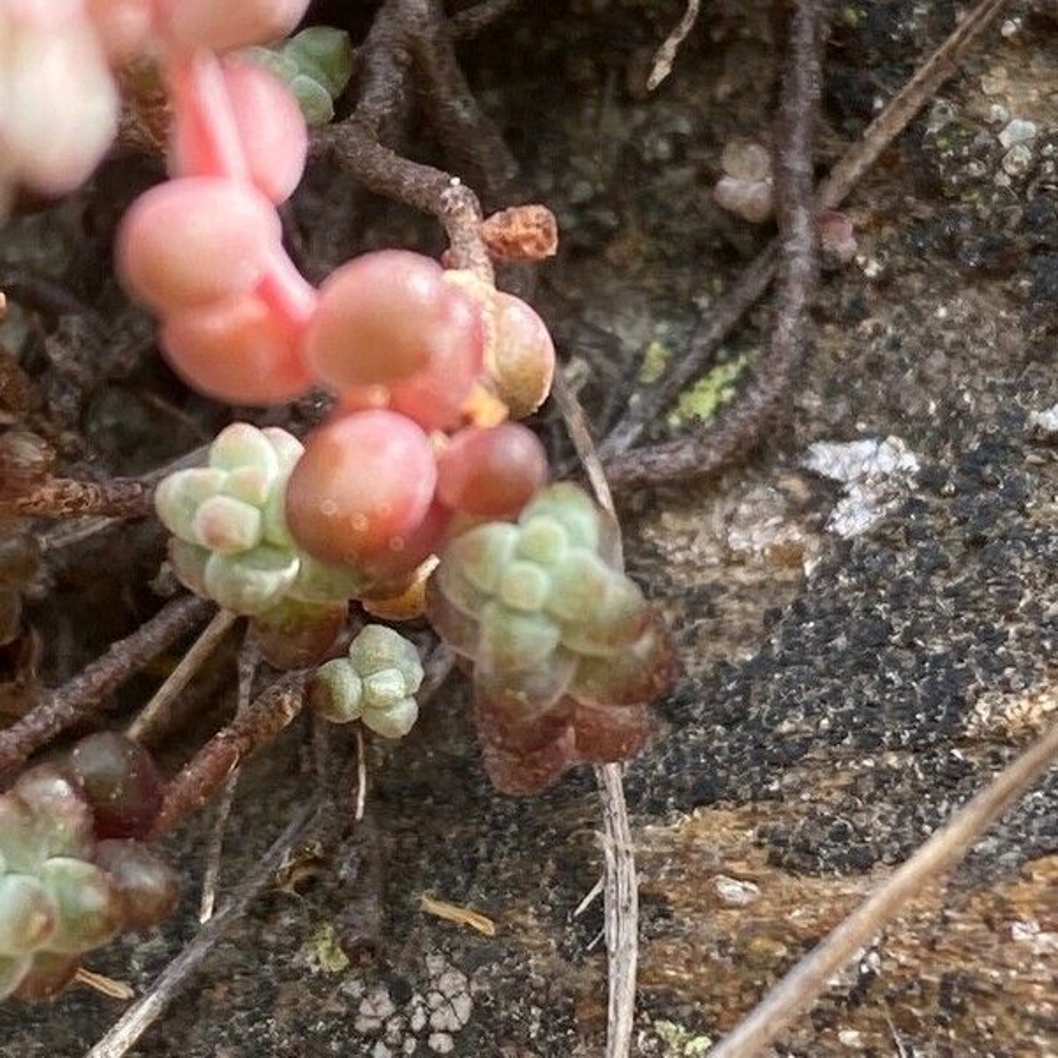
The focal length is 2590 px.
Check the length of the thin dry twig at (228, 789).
Around 1.5 cm
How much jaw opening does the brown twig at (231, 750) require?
Around 0.2 cm
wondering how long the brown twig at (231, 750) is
Around 1.1 cm
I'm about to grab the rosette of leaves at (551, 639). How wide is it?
Around 0.8 cm
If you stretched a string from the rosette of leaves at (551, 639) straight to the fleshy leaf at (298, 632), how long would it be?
Around 1.5 cm
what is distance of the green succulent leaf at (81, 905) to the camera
Around 11.6 cm
